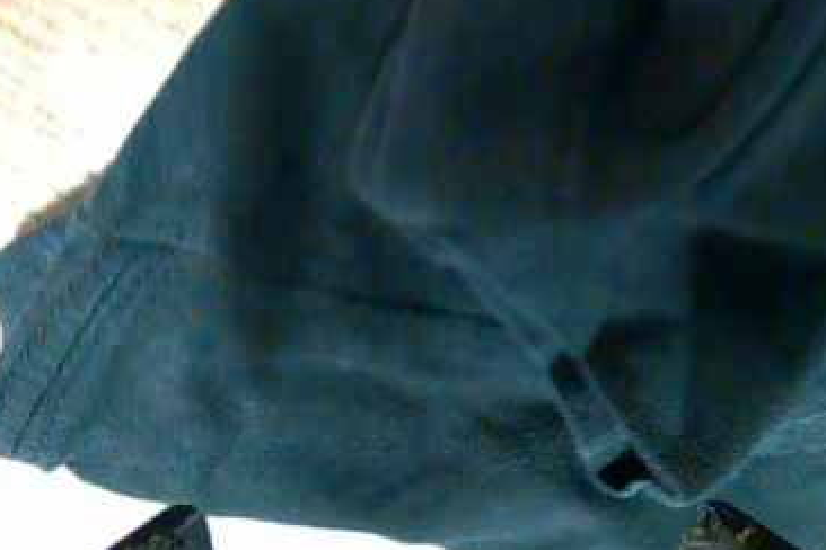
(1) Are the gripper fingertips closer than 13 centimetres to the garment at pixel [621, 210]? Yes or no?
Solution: Yes.
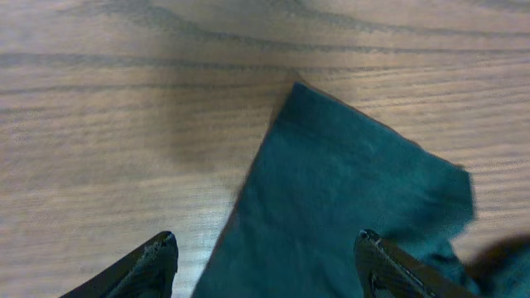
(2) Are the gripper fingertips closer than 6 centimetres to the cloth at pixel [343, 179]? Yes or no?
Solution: No.
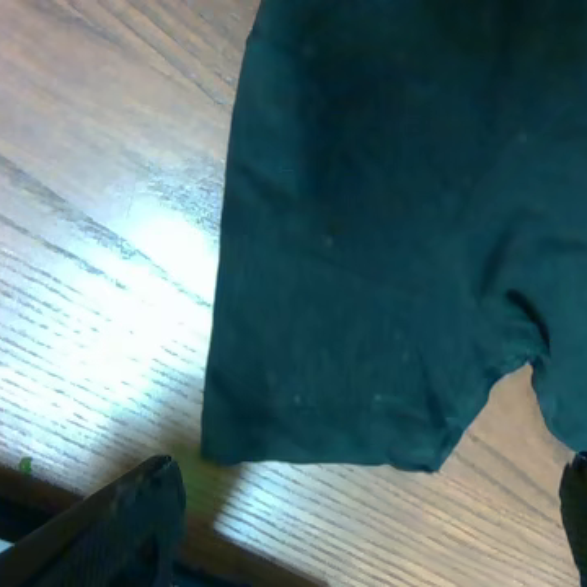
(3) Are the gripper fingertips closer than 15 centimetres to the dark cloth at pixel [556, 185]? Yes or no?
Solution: No.
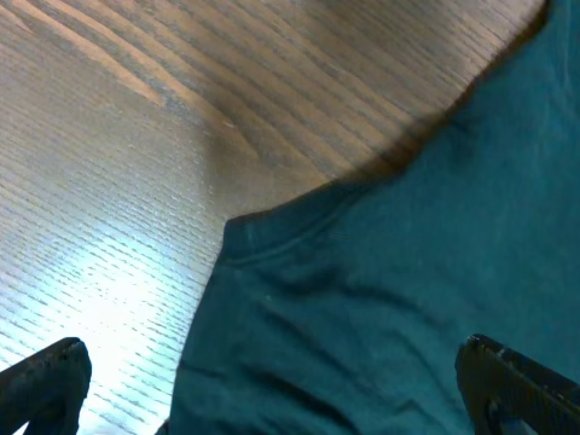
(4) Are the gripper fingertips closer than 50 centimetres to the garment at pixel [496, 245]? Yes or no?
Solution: Yes.
